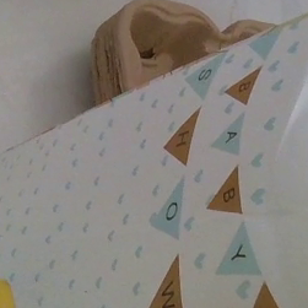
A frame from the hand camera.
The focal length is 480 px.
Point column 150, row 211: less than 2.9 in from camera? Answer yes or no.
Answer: no
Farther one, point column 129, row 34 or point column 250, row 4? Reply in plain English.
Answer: Between point column 129, row 34 and point column 250, row 4, the greater distance from the camera belongs to point column 250, row 4.
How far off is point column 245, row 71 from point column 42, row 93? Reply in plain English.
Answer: The straight-line distance between point column 42, row 93 and point column 245, row 71 is 10 in.
